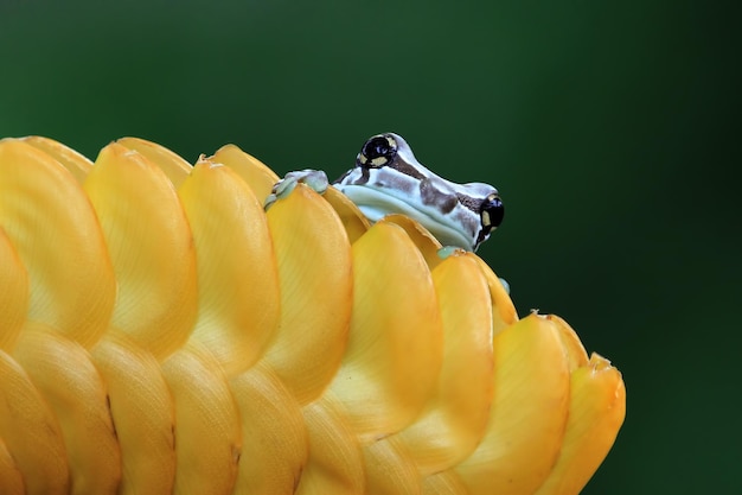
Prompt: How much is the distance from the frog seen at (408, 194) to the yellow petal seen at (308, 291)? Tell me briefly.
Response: Approximately 2.1 inches.

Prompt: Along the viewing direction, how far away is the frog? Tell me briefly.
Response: Approximately 9.2 inches.

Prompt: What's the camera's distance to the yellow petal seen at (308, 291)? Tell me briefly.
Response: Somewhere near 7.3 inches.

